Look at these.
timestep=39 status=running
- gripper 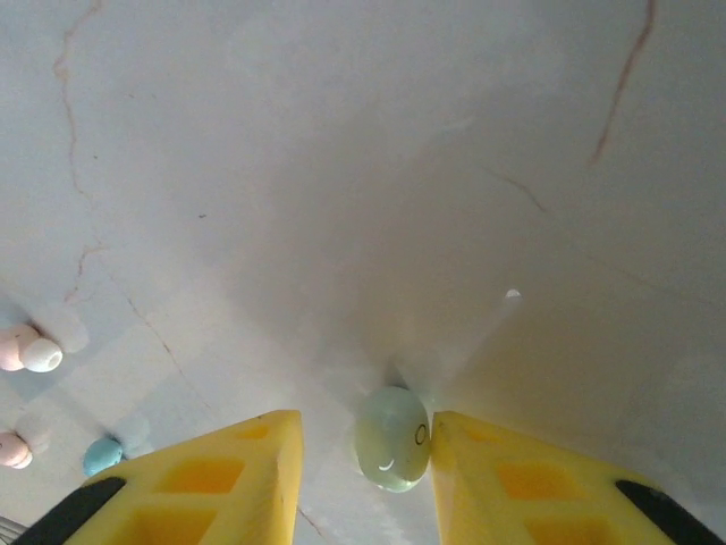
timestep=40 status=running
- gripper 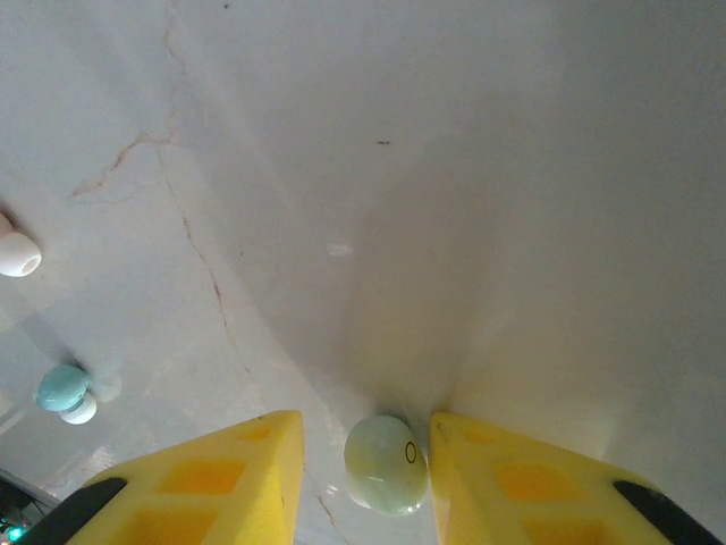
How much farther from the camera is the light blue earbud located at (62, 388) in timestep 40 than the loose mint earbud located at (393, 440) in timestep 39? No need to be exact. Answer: 7 cm
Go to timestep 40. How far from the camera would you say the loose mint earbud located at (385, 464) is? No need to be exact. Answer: ~8 cm
